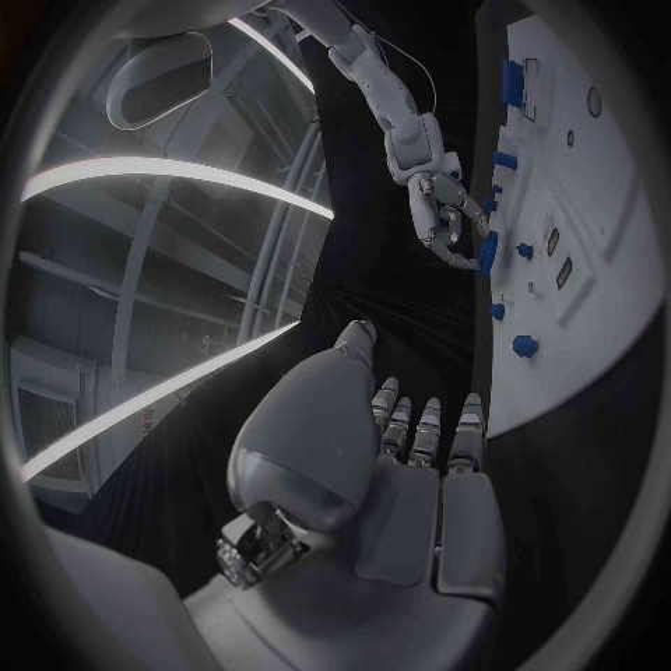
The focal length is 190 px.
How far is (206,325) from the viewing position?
2.19m

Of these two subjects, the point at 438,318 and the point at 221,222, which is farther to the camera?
the point at 221,222

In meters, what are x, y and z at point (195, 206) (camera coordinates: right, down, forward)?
(-1.678, -1.224, 1.660)

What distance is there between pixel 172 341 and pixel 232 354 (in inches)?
46.15

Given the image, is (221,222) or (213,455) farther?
(221,222)

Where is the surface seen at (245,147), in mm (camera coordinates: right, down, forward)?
(-1313, -2136, 1995)

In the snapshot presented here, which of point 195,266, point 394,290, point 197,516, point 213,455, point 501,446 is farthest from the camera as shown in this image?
point 195,266

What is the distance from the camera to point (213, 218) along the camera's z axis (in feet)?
6.23

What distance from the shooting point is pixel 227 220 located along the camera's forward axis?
207.2cm

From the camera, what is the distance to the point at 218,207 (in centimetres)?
193.0

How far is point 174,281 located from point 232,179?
3.939ft

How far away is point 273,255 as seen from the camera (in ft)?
8.00

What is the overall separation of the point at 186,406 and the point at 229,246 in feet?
6.62

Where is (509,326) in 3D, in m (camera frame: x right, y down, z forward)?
(0.209, -0.010, 0.179)

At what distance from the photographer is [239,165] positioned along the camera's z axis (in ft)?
6.63

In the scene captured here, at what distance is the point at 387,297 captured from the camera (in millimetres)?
1233

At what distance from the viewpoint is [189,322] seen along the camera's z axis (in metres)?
2.01

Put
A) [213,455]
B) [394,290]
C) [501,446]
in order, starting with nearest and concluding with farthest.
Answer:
[501,446] → [213,455] → [394,290]

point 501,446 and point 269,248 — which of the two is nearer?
point 501,446

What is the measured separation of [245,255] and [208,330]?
0.97m

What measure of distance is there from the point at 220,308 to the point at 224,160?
1.59m

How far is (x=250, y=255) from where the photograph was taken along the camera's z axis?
8.177 feet

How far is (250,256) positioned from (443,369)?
2.64 meters
